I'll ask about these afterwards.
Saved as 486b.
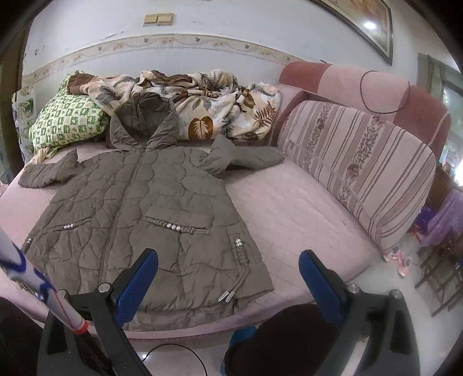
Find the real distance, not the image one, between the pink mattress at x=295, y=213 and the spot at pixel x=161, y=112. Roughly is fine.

630 mm

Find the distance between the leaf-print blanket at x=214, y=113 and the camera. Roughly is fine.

738 mm

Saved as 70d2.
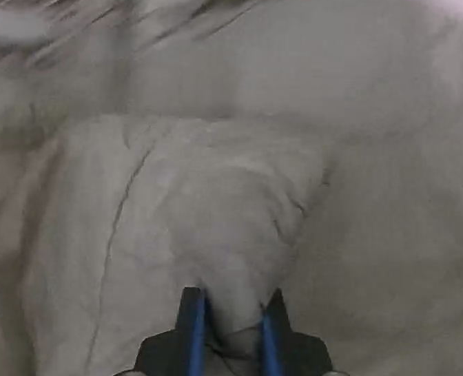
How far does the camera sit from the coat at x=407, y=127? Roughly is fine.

203 mm

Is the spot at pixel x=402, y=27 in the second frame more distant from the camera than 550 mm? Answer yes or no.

no

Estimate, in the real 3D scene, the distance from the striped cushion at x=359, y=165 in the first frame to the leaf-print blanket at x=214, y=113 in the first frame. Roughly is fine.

626 mm

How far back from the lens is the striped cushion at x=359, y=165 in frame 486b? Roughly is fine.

449 mm

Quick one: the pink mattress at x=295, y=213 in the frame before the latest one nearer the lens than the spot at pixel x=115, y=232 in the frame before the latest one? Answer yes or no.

no

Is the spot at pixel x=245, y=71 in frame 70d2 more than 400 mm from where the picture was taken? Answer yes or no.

no

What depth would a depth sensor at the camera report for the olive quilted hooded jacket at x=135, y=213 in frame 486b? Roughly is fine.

338 mm

